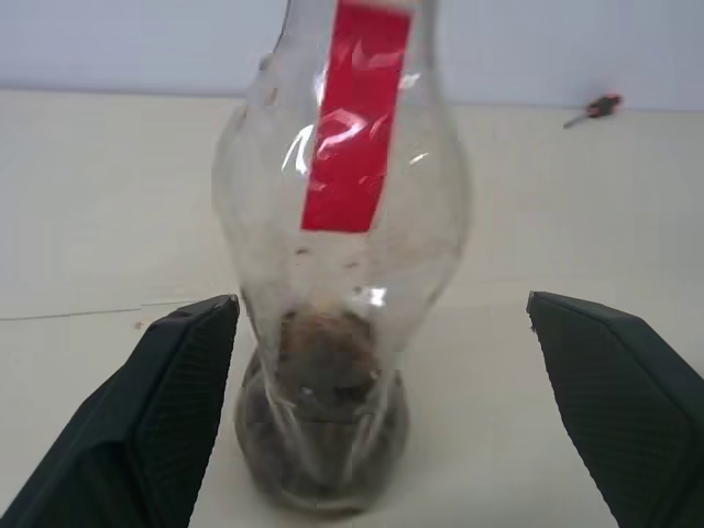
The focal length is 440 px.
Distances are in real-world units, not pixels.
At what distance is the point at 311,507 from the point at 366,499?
1.9 centimetres

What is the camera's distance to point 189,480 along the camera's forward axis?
6.9 centimetres

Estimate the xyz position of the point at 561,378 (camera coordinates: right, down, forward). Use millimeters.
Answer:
(42, 23, 87)

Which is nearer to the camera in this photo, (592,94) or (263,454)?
(263,454)

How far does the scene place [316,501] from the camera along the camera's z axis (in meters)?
0.146

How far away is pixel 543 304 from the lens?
0.313 feet

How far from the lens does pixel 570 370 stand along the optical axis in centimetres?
8.4

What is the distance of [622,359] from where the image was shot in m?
0.069

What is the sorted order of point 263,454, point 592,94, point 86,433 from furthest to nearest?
point 592,94, point 263,454, point 86,433

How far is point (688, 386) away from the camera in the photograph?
0.061m

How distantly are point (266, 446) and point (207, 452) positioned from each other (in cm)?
7.9

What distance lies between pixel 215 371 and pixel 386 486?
10.0 cm

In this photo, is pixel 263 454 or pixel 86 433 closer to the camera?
pixel 86 433

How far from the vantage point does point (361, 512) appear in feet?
0.479

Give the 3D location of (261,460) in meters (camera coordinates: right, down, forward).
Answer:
(-0.032, 0.067, 0.149)

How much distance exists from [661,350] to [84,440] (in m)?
0.086

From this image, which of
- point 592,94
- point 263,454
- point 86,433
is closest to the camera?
point 86,433

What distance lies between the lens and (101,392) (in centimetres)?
6.1

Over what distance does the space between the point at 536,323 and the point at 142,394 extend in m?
0.082

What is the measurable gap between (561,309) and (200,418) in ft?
0.237

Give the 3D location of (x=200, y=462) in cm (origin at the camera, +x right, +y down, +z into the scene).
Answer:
(-2.5, 3.3, 7.2)

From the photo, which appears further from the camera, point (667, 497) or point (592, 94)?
point (592, 94)

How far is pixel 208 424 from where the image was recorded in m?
0.076
